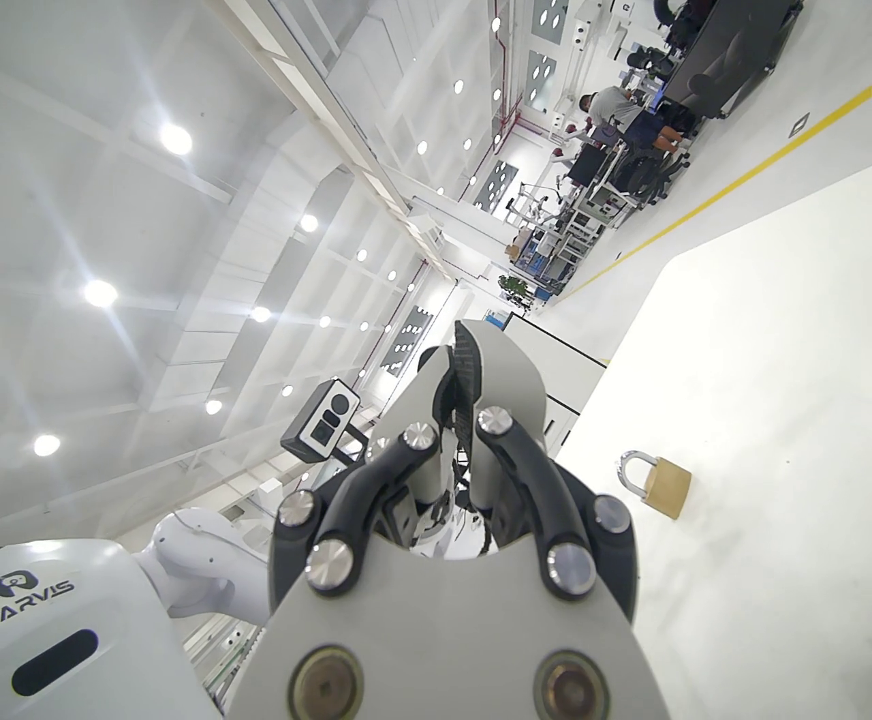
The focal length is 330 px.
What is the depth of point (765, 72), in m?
2.486
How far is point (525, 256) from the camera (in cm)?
615.1
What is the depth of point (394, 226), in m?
5.739
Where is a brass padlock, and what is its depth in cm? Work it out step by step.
Position in the image: (667, 483)
Opposite edges: (642, 500), (664, 459)
Apparent size = sqrt((664 - 642)^2 + (500 - 459)^2) = 47 px
Actual size ≈ 4.2 cm
Depth = focal length * actual size / apparent size = 330 * 4.2 / 47 = 29.5 cm
